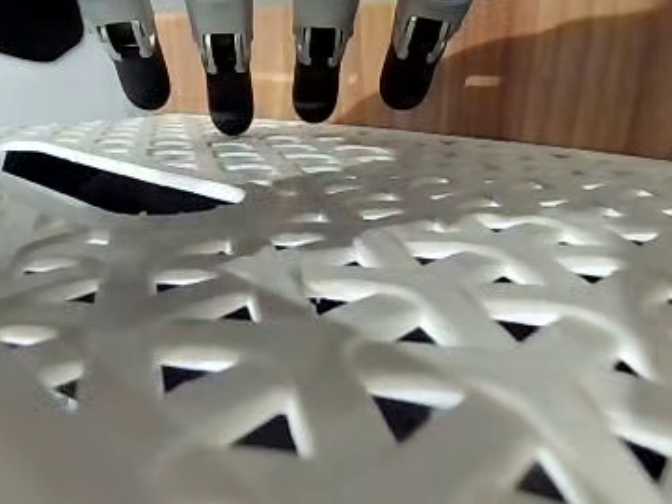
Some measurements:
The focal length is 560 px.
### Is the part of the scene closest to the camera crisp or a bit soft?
It looks a bit soft and blurry.

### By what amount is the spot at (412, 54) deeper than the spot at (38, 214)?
about 3.1 inches

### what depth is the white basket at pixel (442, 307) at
about 2.4 inches

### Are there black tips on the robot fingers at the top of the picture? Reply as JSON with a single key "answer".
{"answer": "yes"}

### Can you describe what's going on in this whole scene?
A white surface with a woven lattice pattern and many small openings fills most of the view, with a larger elongated opening on the left. Several grey robot fingers with dark ends reach in from the top edge. Behind them is a brown wood-grain surface, with a pale area at the upper left.

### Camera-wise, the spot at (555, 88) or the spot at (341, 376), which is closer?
the spot at (341, 376)

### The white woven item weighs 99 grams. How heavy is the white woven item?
It weighs 99 grams.

